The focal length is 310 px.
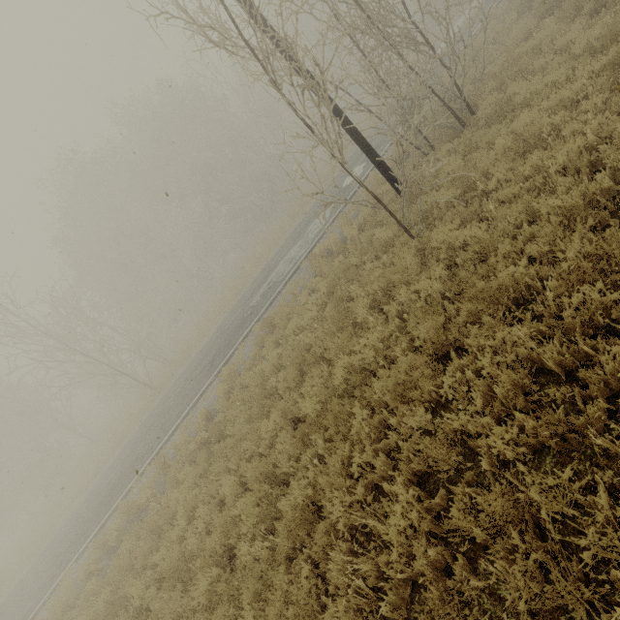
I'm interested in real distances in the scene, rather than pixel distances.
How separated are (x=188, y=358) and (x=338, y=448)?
61.6 feet

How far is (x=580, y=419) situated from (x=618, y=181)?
405 cm

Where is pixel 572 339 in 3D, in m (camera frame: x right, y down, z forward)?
(3.19, 0.36, 3.78)

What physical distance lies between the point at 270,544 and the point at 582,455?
433cm

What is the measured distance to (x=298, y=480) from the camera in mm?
5523

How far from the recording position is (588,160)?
5113 mm

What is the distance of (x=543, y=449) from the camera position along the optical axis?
3.33 m

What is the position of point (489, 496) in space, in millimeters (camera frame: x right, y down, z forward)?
(1841, 1910, 3176)

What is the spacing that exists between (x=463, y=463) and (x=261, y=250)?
26.1 meters

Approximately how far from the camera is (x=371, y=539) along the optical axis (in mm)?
4141

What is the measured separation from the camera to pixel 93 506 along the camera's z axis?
48.0 ft

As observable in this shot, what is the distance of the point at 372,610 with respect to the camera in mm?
3604

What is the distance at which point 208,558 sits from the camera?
5.60 meters

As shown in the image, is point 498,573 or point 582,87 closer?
point 498,573

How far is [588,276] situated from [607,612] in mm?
3125

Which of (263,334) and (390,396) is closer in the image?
(390,396)

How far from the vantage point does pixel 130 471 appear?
45.1 ft

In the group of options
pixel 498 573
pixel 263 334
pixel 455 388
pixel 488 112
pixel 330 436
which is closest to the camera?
pixel 498 573

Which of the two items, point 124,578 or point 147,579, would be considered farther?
point 124,578

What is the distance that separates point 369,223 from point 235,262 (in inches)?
1083

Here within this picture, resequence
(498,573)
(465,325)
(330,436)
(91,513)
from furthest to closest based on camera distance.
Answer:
(91,513)
(330,436)
(465,325)
(498,573)

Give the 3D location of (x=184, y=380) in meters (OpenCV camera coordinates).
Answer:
(-6.80, 3.81, 16.81)

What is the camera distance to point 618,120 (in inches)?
193
